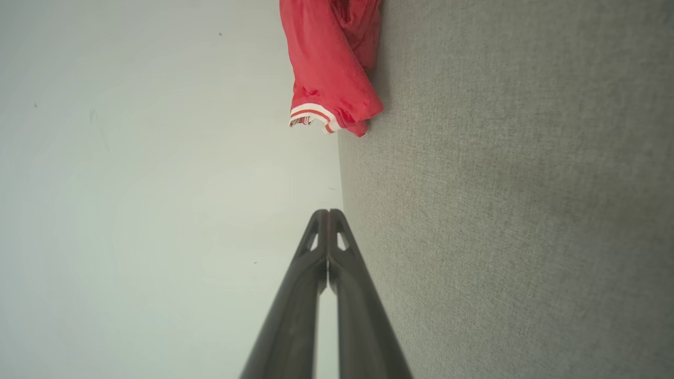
Of the two, the surface at (255,322) and the surface at (546,29), which is closest to the camera?
A) the surface at (546,29) B) the surface at (255,322)
-> A
What distance separates the surface at (91,304) from the camera?
A) 91.0 centimeters B) 60.1 centimeters
-> B
Can you see whether the surface at (196,267) or the surface at (120,203) is farther from the camera?
A) the surface at (120,203) B) the surface at (196,267)
-> B
please estimate depth for the surface at (571,103)
A) 3.1 centimeters B) 9.7 centimeters C) 5.5 centimeters D) 1.7 centimeters
-> B
